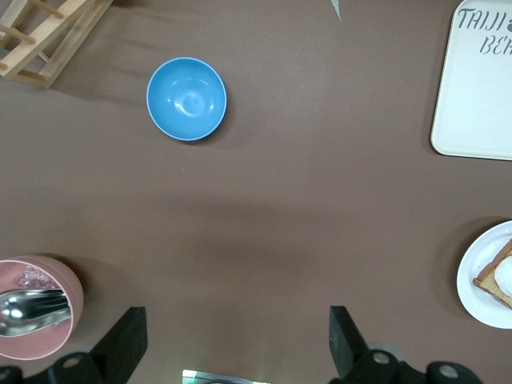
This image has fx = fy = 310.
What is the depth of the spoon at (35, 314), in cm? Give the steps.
Physical size: about 7.7 cm
Opposite edges: (35, 290), (35, 330)
Size in the image = 330 - 290 = 40 px
Distance from the camera = focal length * physical size / size in the image = 310 * 7.7 / 40 = 59.7 cm
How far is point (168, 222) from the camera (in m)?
0.608
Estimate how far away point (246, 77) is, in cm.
55.4
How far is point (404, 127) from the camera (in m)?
0.563
